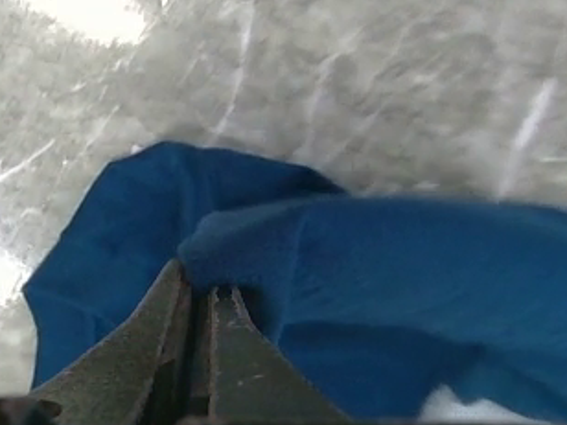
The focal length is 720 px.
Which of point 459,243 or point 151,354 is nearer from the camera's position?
point 151,354

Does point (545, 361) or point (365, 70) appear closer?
point (365, 70)

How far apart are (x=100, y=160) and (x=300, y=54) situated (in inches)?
3.55

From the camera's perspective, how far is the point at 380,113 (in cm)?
29.7

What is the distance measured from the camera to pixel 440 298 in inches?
11.28

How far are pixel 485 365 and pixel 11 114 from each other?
0.22 meters

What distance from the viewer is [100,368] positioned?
0.293ft

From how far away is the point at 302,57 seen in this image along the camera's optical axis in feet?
0.94

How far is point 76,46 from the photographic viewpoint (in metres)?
0.27

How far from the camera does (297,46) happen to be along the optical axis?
0.937 feet

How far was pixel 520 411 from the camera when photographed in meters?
0.32

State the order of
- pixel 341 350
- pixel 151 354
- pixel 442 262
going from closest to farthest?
pixel 151 354 → pixel 442 262 → pixel 341 350

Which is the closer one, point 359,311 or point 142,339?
point 142,339

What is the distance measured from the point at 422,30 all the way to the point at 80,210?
15.5 cm

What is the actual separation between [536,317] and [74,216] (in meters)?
0.19

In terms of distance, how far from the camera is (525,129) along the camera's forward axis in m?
0.31

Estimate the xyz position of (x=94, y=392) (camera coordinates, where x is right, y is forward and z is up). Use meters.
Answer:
(-0.021, 0.081, -0.020)

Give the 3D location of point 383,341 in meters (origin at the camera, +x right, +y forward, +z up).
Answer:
(0.042, 0.313, -0.055)

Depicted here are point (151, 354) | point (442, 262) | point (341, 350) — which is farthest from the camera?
point (341, 350)

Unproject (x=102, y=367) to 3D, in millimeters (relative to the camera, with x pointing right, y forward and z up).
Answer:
(-23, 89, -19)

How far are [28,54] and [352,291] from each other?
0.502 ft

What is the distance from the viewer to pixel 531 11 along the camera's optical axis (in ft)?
0.98

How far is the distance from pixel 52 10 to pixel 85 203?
75 millimetres
